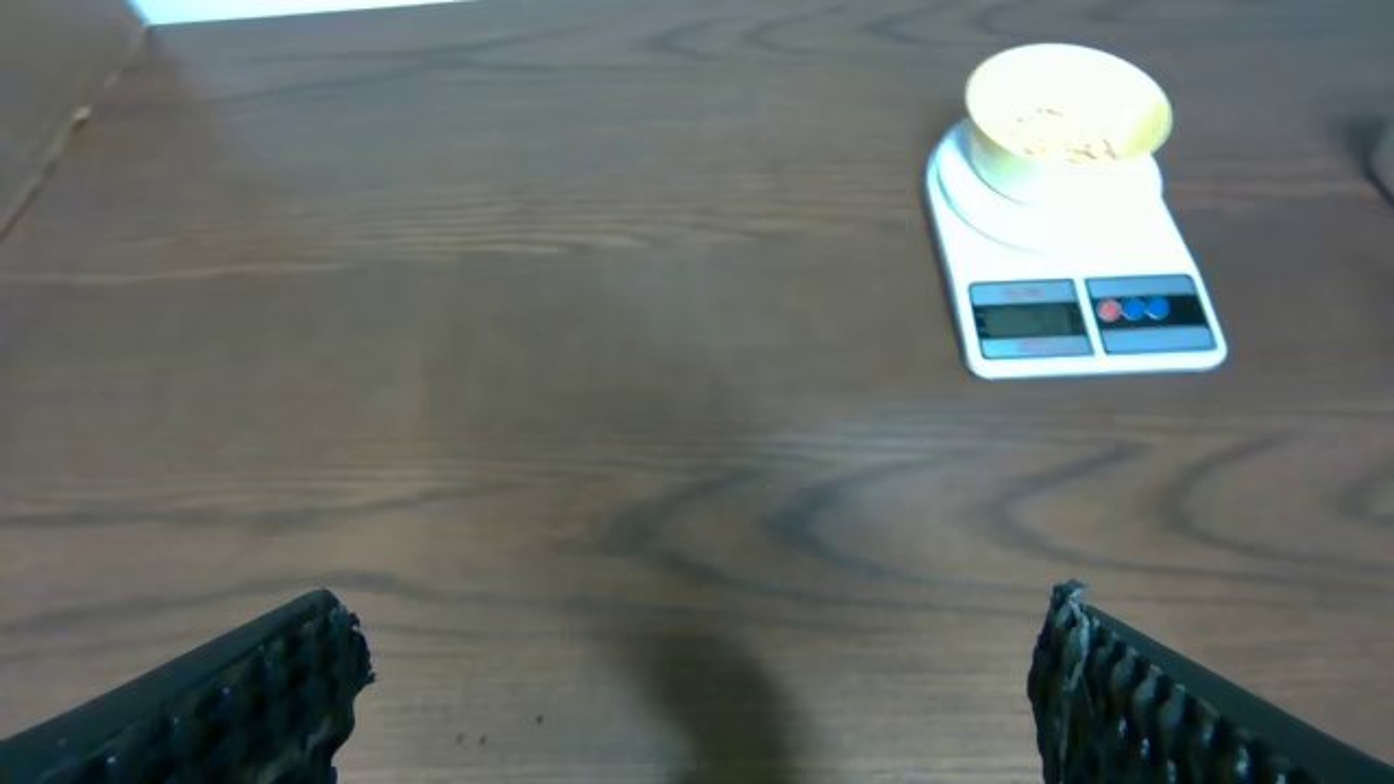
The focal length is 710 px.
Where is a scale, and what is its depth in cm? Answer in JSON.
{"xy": [959, 207], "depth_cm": 46.5}
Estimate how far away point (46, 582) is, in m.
0.395
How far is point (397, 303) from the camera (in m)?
0.490
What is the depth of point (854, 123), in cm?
56.4
